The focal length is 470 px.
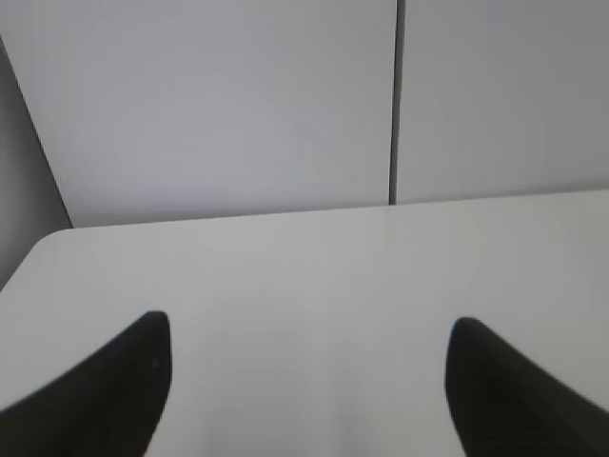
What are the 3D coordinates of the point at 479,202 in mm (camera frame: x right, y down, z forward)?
(203, -12, 546)

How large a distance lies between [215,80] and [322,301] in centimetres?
25.9

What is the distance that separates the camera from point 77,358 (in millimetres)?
388

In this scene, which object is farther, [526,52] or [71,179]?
[71,179]

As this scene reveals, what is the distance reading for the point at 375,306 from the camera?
1.359 ft

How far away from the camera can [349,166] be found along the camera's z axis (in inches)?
21.88

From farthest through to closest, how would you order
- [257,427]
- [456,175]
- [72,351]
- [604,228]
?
1. [456,175]
2. [604,228]
3. [72,351]
4. [257,427]

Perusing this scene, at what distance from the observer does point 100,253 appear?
51.3 cm

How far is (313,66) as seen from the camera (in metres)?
0.49

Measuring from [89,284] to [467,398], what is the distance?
0.45 m

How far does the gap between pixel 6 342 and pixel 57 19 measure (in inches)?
12.17

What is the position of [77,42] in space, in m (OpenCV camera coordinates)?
(-0.230, -0.173, 0.480)

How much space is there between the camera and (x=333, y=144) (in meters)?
0.54

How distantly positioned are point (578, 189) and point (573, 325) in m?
0.26

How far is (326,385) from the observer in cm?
34.8

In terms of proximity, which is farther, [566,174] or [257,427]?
[566,174]

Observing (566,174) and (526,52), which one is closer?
(526,52)

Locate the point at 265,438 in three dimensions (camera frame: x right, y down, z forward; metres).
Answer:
(-0.027, 0.152, 0.317)

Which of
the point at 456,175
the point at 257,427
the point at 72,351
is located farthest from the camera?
the point at 456,175

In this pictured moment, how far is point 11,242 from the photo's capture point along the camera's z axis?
0.54 meters

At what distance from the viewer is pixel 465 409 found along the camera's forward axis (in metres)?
0.10

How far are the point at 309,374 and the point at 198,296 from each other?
5.53 inches

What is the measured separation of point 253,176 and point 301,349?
24.7 cm
